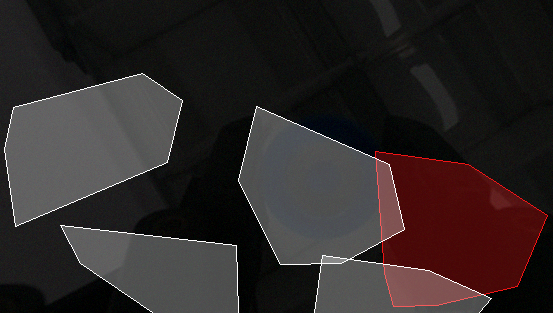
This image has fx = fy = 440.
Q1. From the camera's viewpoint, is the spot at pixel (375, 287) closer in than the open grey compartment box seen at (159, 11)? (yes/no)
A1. no

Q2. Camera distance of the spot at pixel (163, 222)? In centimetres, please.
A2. 6.9 cm

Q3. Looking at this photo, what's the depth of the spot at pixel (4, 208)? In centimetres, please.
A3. 16.0 cm

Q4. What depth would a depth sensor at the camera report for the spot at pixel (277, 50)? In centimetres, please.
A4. 16.1 cm

